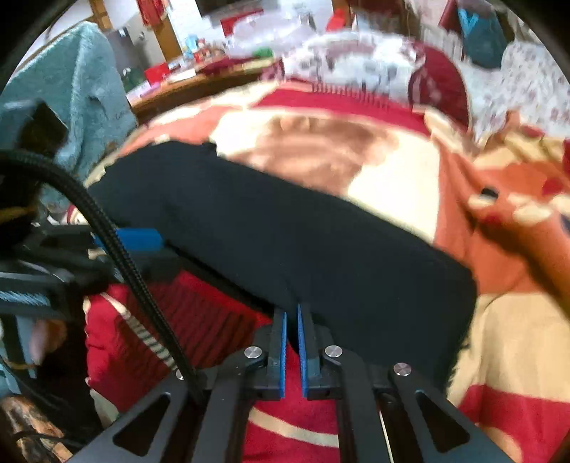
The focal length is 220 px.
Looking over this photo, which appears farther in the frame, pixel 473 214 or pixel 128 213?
pixel 128 213

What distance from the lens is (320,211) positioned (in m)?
0.163

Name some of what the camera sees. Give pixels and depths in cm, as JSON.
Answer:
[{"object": "pants", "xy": [285, 235], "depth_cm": 15.4}]

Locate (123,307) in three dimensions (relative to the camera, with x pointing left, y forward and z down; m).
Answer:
(0.161, 0.169, 0.055)

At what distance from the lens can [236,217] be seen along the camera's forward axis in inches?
6.44

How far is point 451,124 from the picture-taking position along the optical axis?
0.821 ft

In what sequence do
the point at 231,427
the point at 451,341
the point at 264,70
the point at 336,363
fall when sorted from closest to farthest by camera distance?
the point at 231,427 < the point at 336,363 < the point at 451,341 < the point at 264,70

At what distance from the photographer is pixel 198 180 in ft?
0.625

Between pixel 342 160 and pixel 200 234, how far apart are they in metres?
0.163

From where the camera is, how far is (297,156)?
230 mm

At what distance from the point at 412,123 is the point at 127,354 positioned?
47.7 centimetres

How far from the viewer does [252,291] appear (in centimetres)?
14.4

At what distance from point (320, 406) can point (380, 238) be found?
0.413ft

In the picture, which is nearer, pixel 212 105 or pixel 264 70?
pixel 212 105

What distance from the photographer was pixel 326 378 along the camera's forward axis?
0.067 meters

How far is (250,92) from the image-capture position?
0.363m

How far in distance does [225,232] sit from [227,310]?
0.191ft

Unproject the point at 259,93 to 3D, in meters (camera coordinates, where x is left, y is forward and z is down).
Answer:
(0.055, 0.357, -0.321)
